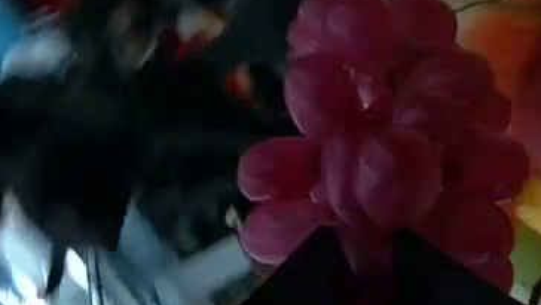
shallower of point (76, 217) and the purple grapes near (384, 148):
The purple grapes near (384, 148)
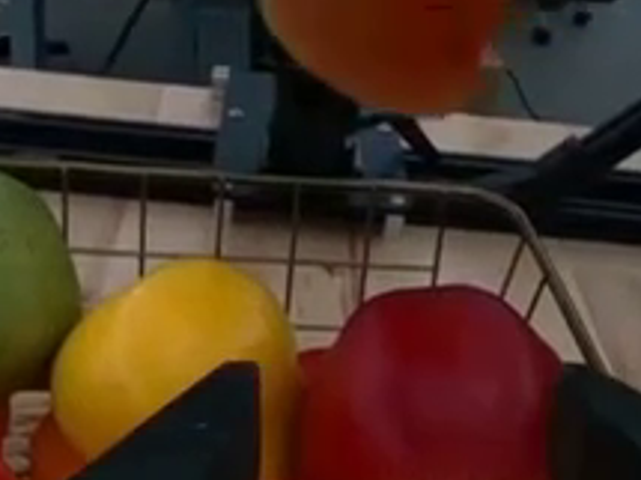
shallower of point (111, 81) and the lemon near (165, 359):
The lemon near (165, 359)
